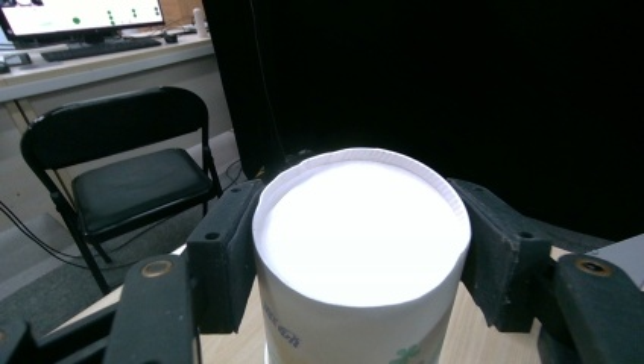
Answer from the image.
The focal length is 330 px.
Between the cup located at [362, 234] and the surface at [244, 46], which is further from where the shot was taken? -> The surface at [244, 46].
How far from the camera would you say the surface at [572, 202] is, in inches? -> About 33.7 inches.
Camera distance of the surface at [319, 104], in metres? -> About 1.256 metres.
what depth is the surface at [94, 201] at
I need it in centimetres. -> About 102.7 centimetres.
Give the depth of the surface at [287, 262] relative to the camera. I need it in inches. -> About 3.1 inches.
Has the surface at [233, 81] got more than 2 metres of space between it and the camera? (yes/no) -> No.
